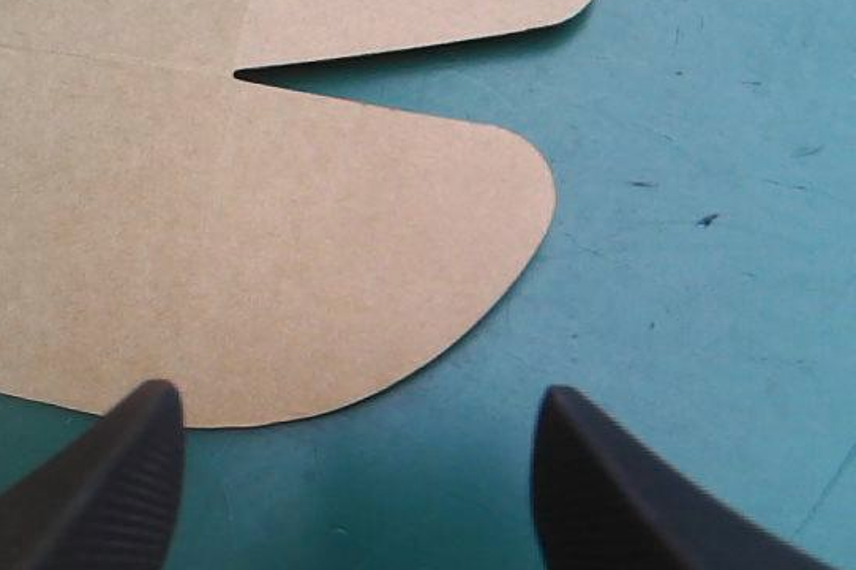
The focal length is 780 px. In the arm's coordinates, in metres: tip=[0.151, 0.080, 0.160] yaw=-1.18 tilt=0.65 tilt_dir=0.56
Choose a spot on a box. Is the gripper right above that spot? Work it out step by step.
Box: at (163, 207)
Spot straight below the gripper: (390, 447)
Offset right in the image ≈ -0.066 m
Offset up in the image ≈ 0.064 m
Image right, in the arm's axes = (cos(yaw), sin(yaw)) = (cos(-1.18), sin(-1.18)) = (0.381, -0.925)
Image up, in the arm's axes = (-sin(yaw), cos(yaw)) = (0.925, 0.381)
Move = offset right * image right + offset up * image up = -0.066 * (0.381, -0.925) + 0.064 * (0.925, 0.381) = (0.034, 0.085) m
Goal = tip + move = (0.151, 0.080) + (0.034, 0.085) = (0.185, 0.165) m
Distance to move = sqrt(0.034^2 + 0.085^2) = 0.092 m
Lined up (within 0.02 m)? 0.092 >= 0.02, so no
